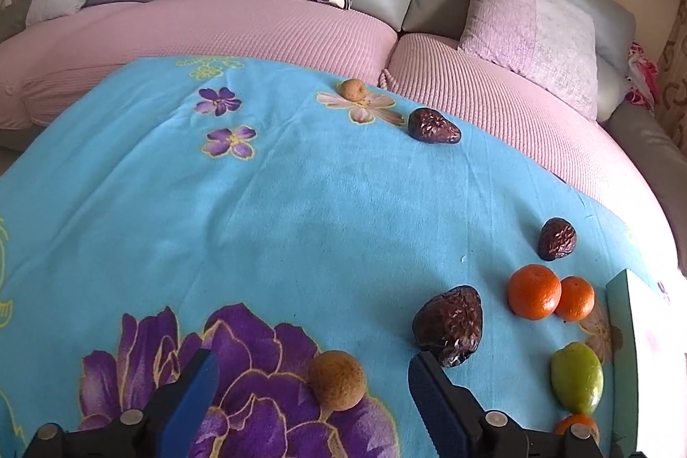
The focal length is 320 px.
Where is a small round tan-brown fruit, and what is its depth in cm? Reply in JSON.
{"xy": [335, 374], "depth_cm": 12.7}
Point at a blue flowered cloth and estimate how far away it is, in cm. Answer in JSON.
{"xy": [258, 218], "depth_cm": 18.4}
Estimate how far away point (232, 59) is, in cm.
29.2
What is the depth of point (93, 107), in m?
0.222
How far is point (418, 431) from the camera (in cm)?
13.2
